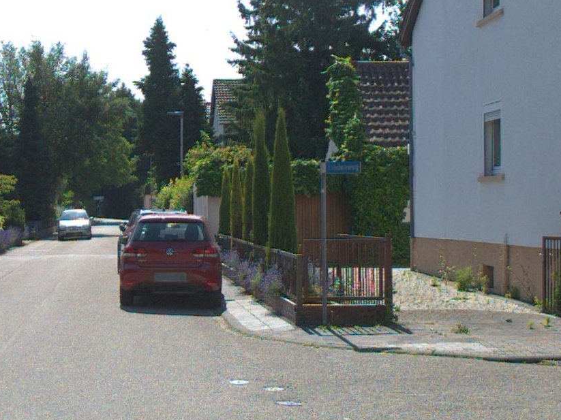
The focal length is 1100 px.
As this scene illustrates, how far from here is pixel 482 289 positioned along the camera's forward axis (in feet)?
66.3

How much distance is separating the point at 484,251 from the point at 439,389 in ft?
35.3

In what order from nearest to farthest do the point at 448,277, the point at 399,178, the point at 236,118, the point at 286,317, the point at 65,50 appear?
the point at 286,317
the point at 448,277
the point at 399,178
the point at 236,118
the point at 65,50

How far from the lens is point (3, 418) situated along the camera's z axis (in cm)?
827

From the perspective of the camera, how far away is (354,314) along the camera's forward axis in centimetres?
1537

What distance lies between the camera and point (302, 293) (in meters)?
15.3

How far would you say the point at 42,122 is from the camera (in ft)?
207

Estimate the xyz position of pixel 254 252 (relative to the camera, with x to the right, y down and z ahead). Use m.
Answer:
(-0.48, 0.74, 20.31)

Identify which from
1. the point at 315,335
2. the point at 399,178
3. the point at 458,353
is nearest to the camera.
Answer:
the point at 458,353

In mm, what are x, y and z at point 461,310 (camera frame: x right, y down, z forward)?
(2702, 1434, 17019)

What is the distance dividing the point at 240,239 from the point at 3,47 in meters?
47.5

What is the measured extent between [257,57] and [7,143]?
15.8 meters

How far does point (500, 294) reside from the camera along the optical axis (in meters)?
19.3

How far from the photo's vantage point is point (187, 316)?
662 inches

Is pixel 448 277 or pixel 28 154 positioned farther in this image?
pixel 28 154

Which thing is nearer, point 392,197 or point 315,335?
point 315,335

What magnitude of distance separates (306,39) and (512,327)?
143ft

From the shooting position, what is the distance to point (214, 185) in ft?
97.1

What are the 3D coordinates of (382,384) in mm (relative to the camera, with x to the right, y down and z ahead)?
(927, 1523, 10254)

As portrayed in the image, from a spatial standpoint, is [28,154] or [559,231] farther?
[28,154]

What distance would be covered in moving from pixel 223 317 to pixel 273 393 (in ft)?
24.4

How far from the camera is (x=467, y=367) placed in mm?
11462

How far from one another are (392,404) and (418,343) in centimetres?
432
